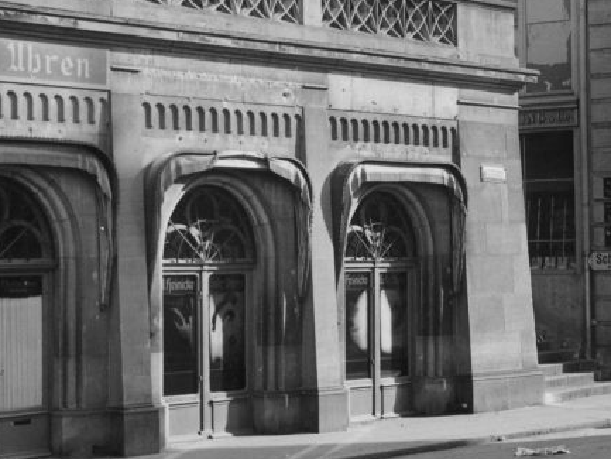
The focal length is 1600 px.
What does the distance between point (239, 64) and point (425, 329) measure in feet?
18.6

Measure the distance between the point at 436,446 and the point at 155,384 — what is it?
3810 mm

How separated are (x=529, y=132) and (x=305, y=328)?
998 centimetres

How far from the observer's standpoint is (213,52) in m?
20.9

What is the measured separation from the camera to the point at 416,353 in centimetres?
2459

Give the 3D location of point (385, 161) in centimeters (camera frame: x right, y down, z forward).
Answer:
(117, -99, 2333)

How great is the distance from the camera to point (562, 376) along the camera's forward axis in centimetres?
2778

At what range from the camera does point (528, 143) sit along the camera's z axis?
30.6 meters

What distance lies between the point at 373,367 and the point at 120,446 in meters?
5.54

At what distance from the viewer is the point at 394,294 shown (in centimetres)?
2426

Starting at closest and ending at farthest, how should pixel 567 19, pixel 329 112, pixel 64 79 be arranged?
pixel 64 79 < pixel 329 112 < pixel 567 19

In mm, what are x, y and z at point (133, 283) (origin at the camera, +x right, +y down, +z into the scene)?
(-2126, 662, 19701)

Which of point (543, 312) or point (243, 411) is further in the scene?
point (543, 312)

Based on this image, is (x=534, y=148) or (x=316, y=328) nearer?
(x=316, y=328)

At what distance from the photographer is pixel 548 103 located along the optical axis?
30232mm

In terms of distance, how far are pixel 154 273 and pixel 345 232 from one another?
11.8ft

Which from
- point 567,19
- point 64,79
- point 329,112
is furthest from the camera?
point 567,19

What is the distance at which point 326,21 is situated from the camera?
74.6 feet

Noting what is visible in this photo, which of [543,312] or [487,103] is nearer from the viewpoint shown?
[487,103]

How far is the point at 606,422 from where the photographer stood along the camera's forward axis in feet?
78.9

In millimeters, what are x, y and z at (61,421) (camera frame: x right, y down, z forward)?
(-2965, 2331, 19335)

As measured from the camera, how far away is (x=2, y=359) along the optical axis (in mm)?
18954

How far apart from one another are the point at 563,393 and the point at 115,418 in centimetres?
1013
